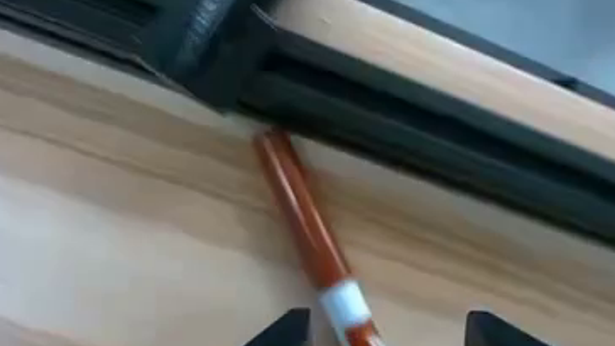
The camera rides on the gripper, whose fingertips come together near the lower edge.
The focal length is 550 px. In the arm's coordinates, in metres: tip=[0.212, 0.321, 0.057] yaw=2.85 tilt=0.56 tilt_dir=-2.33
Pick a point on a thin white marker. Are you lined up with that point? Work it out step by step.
Thin white marker: at (348, 333)
Where the gripper would land: (352, 337)
Gap right in the picture: about -0.001 m
Gap up in the picture: about 0.002 m
Picture right, in the arm's axes = (cos(yaw), sin(yaw)) = (cos(2.85), sin(2.85)) = (-0.958, 0.287)
Picture up, in the arm's axes = (-sin(yaw), cos(yaw)) = (-0.287, -0.958)
Move = gap right * picture right + gap up * picture up = -0.001 * (-0.958, 0.287) + 0.002 * (-0.287, -0.958) = (0.000, -0.002) m
New position = tip + move = (0.212, 0.321) + (0.000, -0.002) = (0.212, 0.319) m
Length of the move = sqrt(0.000^2 + (-0.002)^2) = 0.002 m
Lined up (within 0.02 m)? 0.002 < 0.02, so yes
